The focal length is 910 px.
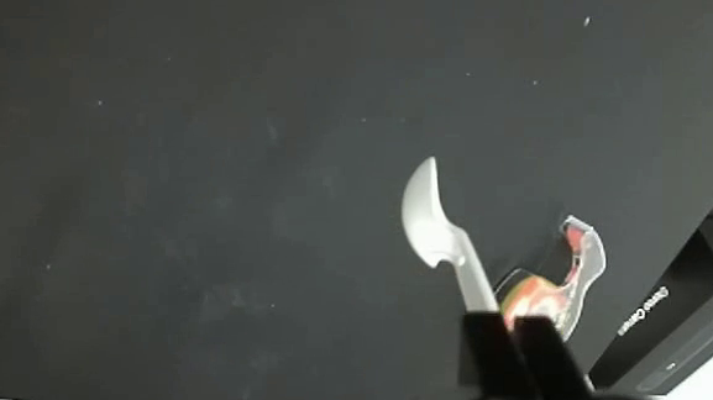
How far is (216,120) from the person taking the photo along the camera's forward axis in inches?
13.97

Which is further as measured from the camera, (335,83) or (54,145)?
(335,83)

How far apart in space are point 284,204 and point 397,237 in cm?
7.4

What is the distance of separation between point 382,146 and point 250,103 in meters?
0.07

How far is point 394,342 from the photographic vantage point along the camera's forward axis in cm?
47.7

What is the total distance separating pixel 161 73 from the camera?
1.092ft

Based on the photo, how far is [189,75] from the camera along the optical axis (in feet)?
1.12

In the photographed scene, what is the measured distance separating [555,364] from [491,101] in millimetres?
306

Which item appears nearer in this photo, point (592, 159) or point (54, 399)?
point (54, 399)

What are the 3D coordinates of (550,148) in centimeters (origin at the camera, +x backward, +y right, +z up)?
(-48.3, 10.2, 2.7)

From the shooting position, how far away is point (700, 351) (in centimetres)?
92.4

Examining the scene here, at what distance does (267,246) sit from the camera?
0.40 meters

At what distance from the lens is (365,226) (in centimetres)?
42.6

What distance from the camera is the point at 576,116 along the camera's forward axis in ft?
1.58

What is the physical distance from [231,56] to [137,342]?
127 mm

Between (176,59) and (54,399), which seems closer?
(176,59)

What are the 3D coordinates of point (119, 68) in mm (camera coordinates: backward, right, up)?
(-322, -83, 46)

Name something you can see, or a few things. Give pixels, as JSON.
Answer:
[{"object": "spoon", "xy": [426, 224]}]
